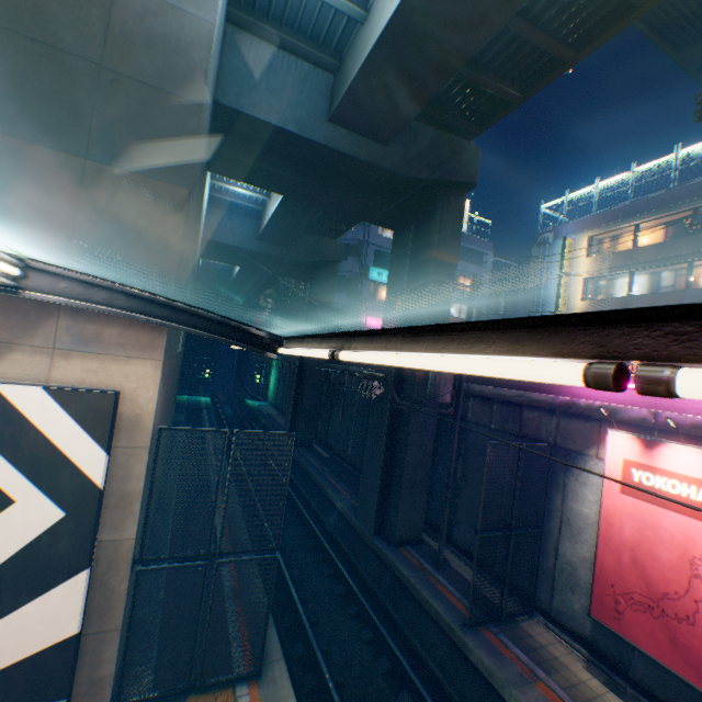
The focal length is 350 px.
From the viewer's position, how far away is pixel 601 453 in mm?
9062

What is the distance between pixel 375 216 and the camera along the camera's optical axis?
1411 cm

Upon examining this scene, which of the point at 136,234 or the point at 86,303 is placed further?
the point at 136,234

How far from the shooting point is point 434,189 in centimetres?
1357

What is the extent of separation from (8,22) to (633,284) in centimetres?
2851

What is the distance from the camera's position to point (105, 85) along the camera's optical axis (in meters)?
5.62

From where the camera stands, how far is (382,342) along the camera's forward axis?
2.47m

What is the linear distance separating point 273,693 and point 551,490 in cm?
844

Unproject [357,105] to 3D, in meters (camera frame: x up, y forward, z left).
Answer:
(7.14, 10.23, -0.18)

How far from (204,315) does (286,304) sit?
128 feet

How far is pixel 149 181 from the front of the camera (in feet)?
19.3

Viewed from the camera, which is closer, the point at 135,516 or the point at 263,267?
the point at 135,516

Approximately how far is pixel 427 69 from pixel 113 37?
6.76 metres

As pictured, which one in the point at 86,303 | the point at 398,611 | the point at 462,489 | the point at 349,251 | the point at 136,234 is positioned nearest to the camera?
the point at 86,303

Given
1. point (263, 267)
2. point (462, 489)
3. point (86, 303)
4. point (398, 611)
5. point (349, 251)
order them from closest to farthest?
point (86, 303) < point (398, 611) < point (462, 489) < point (263, 267) < point (349, 251)

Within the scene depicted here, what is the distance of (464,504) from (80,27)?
15651 mm

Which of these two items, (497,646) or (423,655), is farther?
(423,655)

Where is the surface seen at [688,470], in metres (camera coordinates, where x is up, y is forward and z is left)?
(-2.38, 7.01, -6.73)

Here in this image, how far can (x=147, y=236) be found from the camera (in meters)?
5.89

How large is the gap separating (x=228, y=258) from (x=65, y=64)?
19280 millimetres

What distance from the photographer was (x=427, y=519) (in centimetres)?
1486

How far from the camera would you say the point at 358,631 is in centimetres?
1020

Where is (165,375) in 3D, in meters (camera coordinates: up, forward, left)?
(-0.48, 6.86, 3.63)
